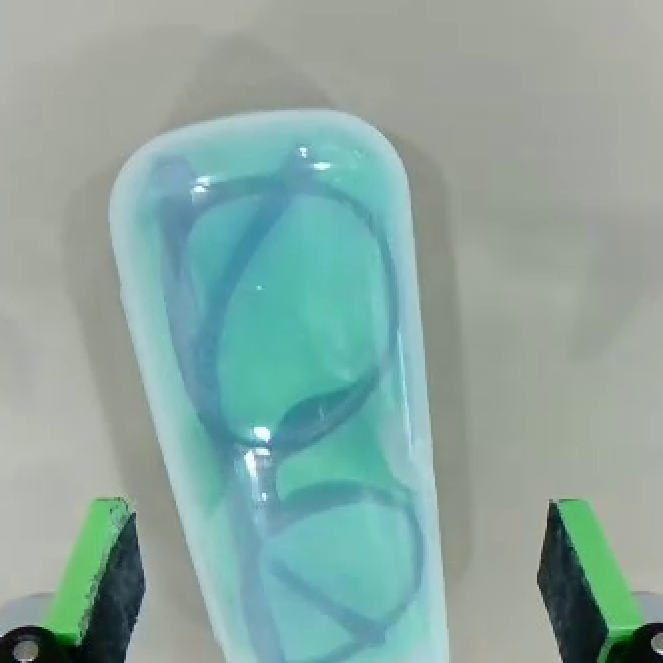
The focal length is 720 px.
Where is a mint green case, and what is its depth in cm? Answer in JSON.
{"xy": [258, 226], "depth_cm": 14.7}
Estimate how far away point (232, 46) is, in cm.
14.9
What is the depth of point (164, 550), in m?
0.19
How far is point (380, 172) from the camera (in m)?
0.15
